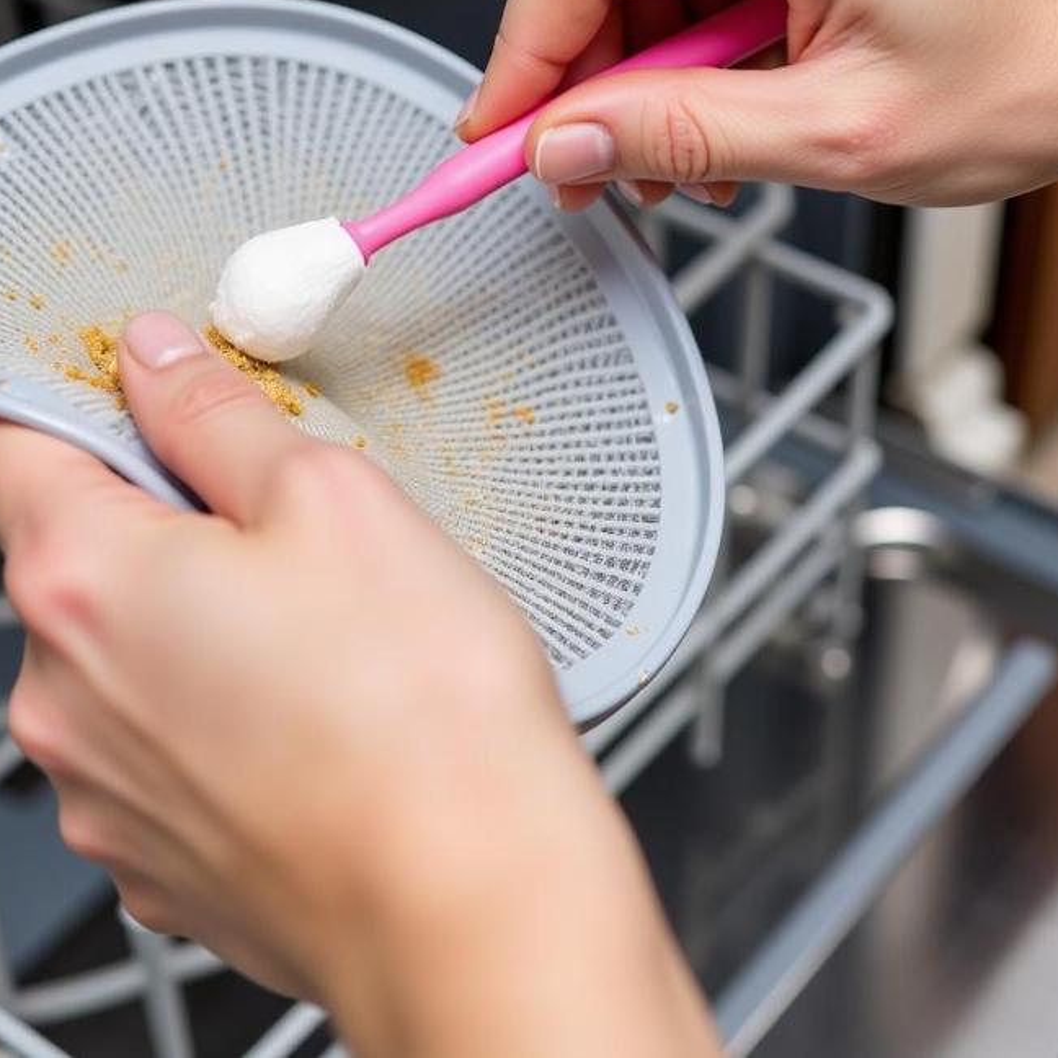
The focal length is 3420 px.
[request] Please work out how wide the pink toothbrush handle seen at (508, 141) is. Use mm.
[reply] about 14 mm
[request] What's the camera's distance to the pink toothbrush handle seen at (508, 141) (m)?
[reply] about 0.746 m
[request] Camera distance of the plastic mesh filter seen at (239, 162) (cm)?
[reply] about 77.8 cm
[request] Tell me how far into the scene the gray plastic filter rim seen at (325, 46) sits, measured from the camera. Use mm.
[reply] about 788 mm
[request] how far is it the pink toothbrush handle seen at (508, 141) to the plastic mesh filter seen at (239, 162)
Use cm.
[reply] about 6.8 cm
